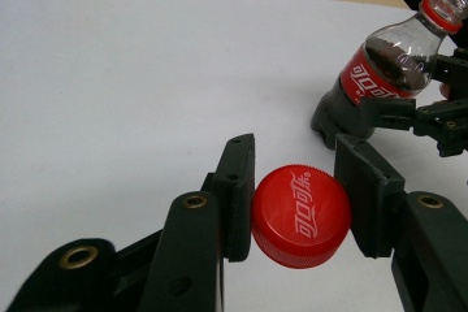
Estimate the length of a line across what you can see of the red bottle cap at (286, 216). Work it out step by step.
Physical size ≈ 3.1 cm
Edge pixels: (252, 216), (350, 216)
Apparent size = 350 - 252 = 98 px
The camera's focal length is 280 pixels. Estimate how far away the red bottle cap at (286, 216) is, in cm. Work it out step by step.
Distance = focal length * physical size / apparent size = 280 * 3.1 / 98 = 8.9 cm
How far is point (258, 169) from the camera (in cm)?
24.6
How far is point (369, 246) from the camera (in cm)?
8.3
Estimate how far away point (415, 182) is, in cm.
31.3
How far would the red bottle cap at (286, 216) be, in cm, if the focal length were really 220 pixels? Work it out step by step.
Distance = focal length * physical size / apparent size = 220 * 3.1 / 98 = 7.0 cm
